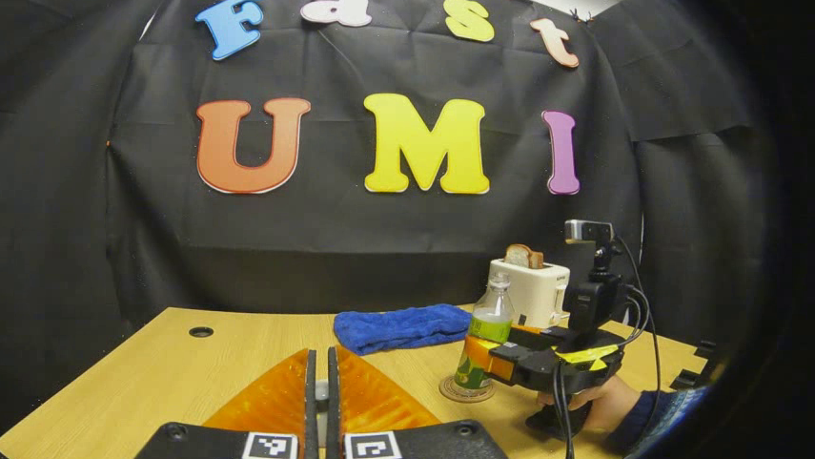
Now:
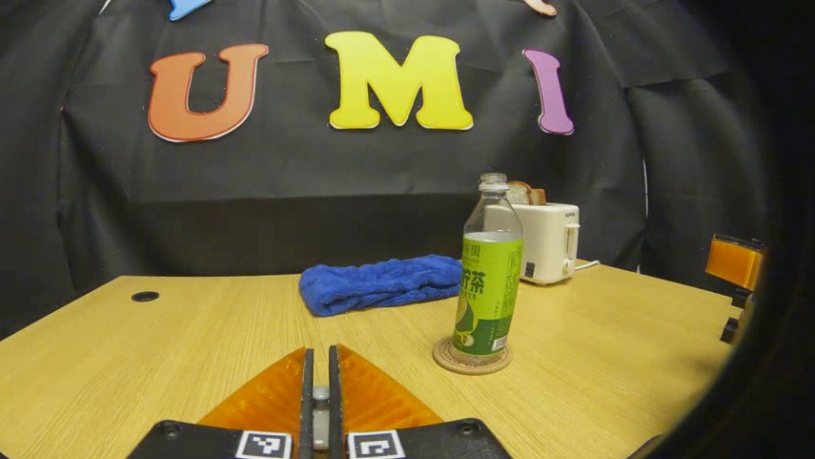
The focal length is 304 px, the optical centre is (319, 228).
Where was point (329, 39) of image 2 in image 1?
[367, 101]
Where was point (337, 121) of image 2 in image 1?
[371, 184]
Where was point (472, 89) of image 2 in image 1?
[491, 153]
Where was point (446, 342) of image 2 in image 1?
[450, 378]
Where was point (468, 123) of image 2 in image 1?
[485, 188]
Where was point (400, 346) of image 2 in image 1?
[414, 378]
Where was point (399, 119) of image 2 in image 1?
[425, 184]
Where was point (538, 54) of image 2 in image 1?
[555, 115]
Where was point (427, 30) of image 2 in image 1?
[456, 91]
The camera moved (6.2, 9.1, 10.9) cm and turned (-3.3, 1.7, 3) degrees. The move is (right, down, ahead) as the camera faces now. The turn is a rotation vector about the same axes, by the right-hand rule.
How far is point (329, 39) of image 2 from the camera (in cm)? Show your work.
In image 1: (367, 101)
Lens distortion: too large to triangulate
Depth by eye: about 61.7 cm
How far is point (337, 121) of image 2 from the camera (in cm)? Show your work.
In image 1: (371, 184)
Lens distortion: too large to triangulate
Depth by eye: about 63.1 cm
